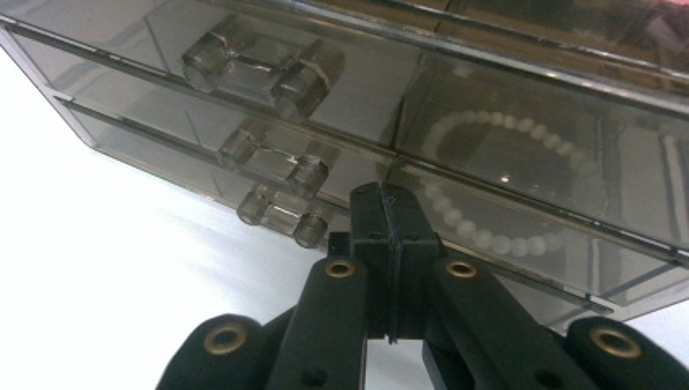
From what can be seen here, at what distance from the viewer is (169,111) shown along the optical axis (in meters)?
0.12

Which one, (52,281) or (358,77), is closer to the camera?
(358,77)

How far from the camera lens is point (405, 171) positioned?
0.303 ft

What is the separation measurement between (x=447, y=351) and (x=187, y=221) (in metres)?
0.13

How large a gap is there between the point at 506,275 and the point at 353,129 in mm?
59

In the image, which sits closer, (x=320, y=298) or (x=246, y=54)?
(x=320, y=298)

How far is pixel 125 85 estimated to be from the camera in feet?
0.40

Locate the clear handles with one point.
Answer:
[307, 173]

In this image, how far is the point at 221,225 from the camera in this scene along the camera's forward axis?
6.25 inches

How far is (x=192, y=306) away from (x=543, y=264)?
0.12m

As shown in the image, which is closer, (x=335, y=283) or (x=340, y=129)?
(x=335, y=283)

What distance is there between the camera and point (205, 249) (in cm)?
15.2

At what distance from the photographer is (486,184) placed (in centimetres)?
8.9

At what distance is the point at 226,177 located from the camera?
14.3 centimetres

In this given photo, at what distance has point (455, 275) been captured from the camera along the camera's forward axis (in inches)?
2.54

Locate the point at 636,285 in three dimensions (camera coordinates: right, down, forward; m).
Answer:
(0.078, 0.024, 0.093)

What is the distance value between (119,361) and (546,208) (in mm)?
149

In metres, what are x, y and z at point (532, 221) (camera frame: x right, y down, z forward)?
(0.050, 0.007, 0.093)
